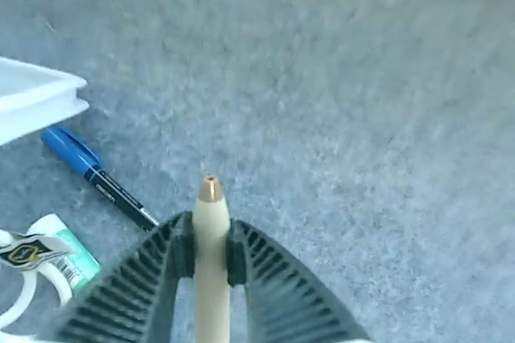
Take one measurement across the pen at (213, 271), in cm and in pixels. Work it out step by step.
Physical size ≈ 1.0 cm
Edges: (194, 271), (227, 271)
Size in pixels = 227 − 194 = 33 px
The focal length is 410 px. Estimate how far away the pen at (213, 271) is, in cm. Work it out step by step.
Distance from the camera = focal length × physical size ÷ size in pixels = 410 × 1.0 ÷ 33 = 12.4 cm
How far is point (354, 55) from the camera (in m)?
0.294
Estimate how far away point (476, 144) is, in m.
0.279
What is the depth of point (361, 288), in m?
0.244
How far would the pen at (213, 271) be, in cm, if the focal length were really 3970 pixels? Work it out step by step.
Distance from the camera = focal length × physical size ÷ size in pixels = 3970 × 1.0 ÷ 33 = 120.3 cm
